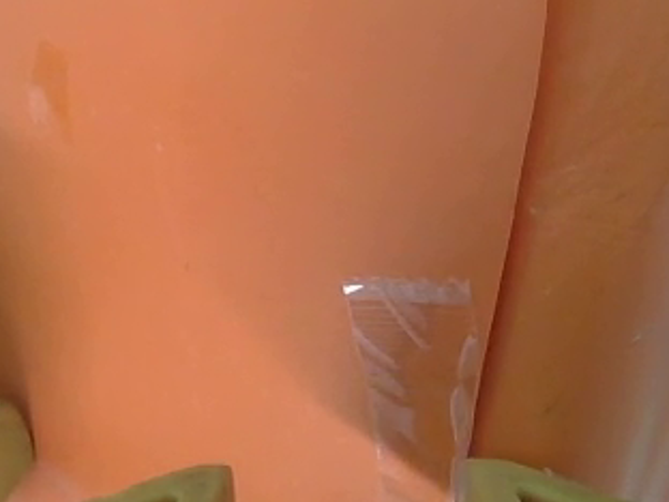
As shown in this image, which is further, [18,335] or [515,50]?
[18,335]

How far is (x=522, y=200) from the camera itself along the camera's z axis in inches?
3.24

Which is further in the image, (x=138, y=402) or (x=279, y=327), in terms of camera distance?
(x=138, y=402)

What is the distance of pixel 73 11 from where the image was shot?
12.4 centimetres

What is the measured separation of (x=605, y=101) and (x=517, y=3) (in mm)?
12

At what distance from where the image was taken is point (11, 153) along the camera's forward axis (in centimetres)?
14.6

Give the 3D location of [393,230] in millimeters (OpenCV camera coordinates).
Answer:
(6, -2, 91)

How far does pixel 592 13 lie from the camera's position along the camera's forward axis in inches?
2.99

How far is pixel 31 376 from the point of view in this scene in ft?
0.52

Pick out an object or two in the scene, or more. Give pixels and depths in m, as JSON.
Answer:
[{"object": "paper", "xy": [224, 11], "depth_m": 0.101}]

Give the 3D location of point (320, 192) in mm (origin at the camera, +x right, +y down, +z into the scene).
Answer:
(-2, -7, 97)

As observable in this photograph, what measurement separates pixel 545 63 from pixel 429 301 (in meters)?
0.03

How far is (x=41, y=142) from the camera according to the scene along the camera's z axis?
0.458 ft

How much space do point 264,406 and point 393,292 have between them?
1.12 inches

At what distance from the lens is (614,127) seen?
0.08 metres

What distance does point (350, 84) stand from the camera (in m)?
0.09

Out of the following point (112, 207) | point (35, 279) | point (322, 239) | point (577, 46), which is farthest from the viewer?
point (35, 279)
